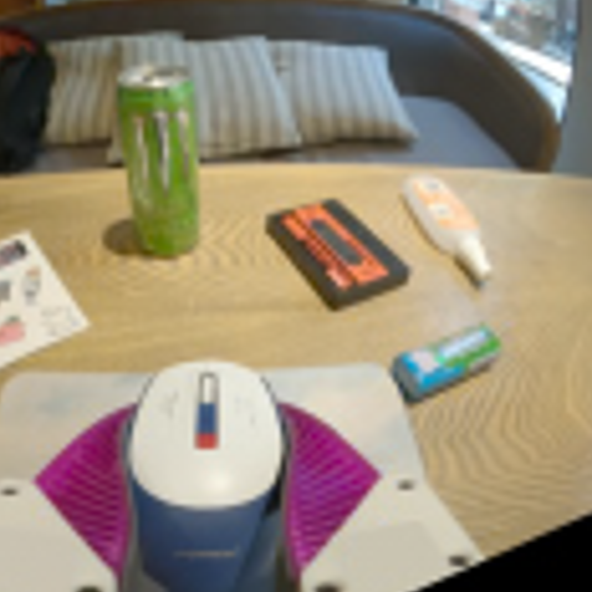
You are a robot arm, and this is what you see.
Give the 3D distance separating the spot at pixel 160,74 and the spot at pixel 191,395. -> 25.9cm
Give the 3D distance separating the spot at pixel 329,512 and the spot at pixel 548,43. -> 189.8cm
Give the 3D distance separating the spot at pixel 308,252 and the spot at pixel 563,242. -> 32.5cm
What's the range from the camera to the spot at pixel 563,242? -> 45.5cm
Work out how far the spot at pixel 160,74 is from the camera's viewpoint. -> 28.9cm
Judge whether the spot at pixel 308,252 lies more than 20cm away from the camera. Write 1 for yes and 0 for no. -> 1
